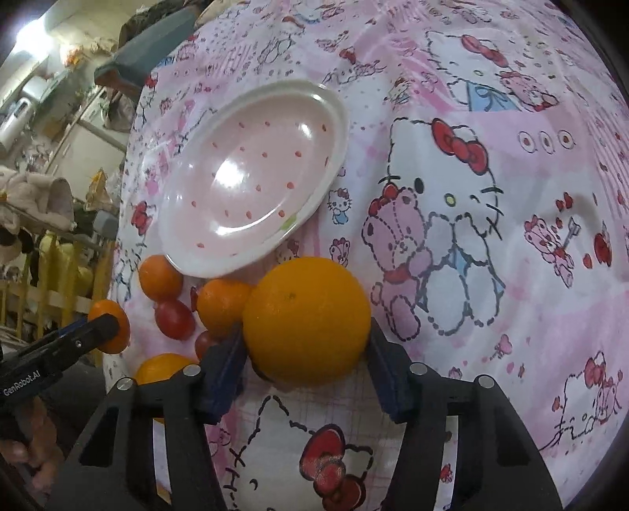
Q1. What distance separates the spot at pixel column 393, row 448 from the camera?
A1. 8.8 centimeters.

Q2. What distance separates the spot at pixel column 327, row 248 from the camera?
A2. 15.1 centimeters.

Q3. What distance separates the spot at pixel column 260, row 333 from the camera?
A3. 9.9 centimeters.

Q4. What distance separates the spot at pixel column 273, row 400 from the camera?
A4. 13.4 centimeters.

Q5. What distance separates the spot at pixel column 262, row 431 from the camera?
A5. 12.8 centimeters.

Q6. What distance separates the spot at pixel column 105, row 341 from the camera?
A6. 12.8 centimeters.

Q7. What's the distance to the spot at pixel column 180, row 124 from the camera position?
A7. 27.3 centimeters.

Q8. Distance of the spot at pixel column 260, row 333 relative to the spot at pixel column 262, row 431?
A8. 8.5 centimeters.

